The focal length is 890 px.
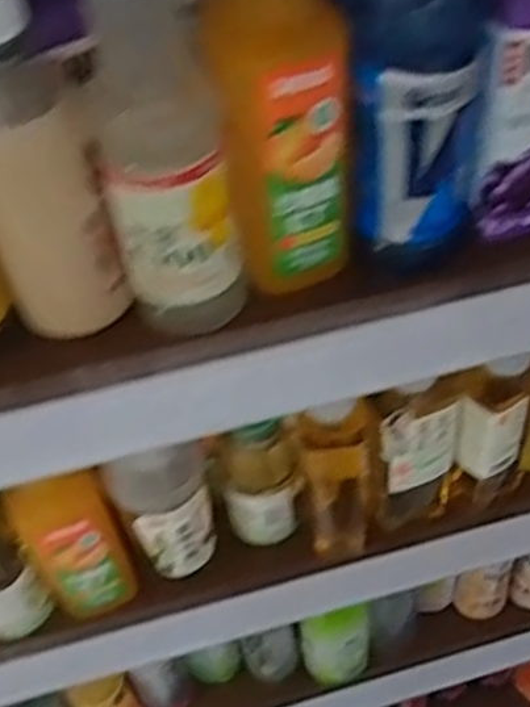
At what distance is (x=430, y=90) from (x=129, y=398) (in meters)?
0.256

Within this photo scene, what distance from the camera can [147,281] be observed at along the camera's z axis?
0.504 meters

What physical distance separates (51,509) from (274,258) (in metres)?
0.259

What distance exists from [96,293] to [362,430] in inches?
9.09

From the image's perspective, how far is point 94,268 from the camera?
0.502 meters

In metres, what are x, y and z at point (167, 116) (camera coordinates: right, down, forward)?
(-0.045, -0.109, 0.453)

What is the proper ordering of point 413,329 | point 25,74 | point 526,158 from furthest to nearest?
1. point 413,329
2. point 526,158
3. point 25,74

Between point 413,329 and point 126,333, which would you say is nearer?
point 126,333

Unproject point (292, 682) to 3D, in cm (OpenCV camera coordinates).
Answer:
(3.1, 39.0, 100.6)

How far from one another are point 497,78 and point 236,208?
14.9 cm

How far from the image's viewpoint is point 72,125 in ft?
1.487

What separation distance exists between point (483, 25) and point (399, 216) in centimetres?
10.1

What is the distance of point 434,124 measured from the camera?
47.2cm

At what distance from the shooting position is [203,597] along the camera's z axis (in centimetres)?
75.1

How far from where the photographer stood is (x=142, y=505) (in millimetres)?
641

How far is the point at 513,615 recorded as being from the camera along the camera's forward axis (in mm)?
1041

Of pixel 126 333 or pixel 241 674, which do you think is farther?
pixel 241 674

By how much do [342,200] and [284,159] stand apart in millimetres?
57

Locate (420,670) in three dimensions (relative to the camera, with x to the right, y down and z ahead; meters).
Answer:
(0.195, 0.399, 1.062)

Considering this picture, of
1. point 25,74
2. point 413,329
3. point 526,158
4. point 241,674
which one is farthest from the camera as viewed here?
point 241,674

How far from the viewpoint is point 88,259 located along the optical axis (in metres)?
0.496

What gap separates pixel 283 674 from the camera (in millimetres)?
976

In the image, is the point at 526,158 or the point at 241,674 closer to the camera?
the point at 526,158
